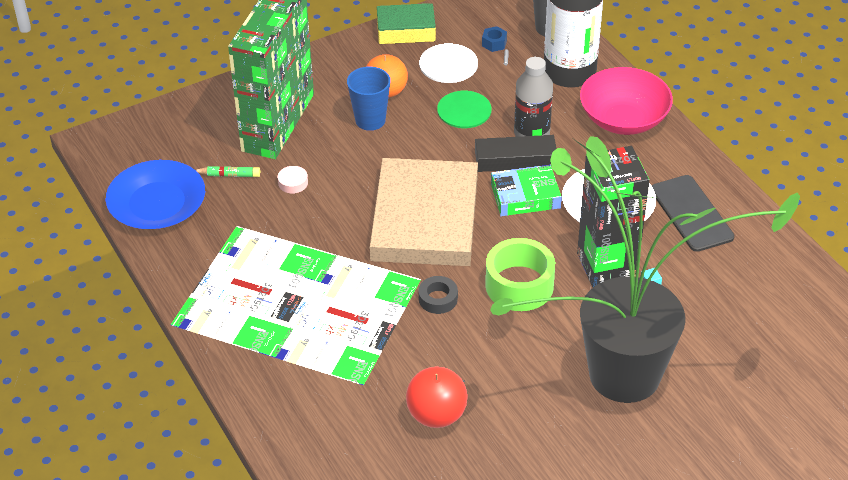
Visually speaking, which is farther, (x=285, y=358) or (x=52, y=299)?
(x=52, y=299)

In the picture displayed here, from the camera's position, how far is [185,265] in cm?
231.4

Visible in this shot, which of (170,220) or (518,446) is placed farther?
(170,220)

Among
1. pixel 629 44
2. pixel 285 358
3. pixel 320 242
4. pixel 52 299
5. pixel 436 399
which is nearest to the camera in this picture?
pixel 436 399

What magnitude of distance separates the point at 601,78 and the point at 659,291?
54.8 cm

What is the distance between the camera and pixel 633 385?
82.34 inches

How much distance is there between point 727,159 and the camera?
2.460 m

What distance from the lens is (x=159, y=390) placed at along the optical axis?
3.076 meters

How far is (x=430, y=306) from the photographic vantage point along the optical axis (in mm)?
2236

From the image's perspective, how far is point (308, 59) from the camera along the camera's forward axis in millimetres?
2509

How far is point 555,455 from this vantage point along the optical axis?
2.072 meters

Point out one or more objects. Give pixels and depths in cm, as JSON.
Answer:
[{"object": "box", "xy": [271, 74], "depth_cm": 236.2}, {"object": "bottle", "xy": [533, 100], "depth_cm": 242.4}]

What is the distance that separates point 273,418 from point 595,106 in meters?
0.776

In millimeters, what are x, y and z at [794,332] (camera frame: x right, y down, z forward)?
(518, 129, 2214)

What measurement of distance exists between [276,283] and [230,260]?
0.084 m

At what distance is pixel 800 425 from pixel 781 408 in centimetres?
3.5

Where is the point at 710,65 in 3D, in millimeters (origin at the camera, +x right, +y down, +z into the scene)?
(677, -412, 3739)

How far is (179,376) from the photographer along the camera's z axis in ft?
10.169
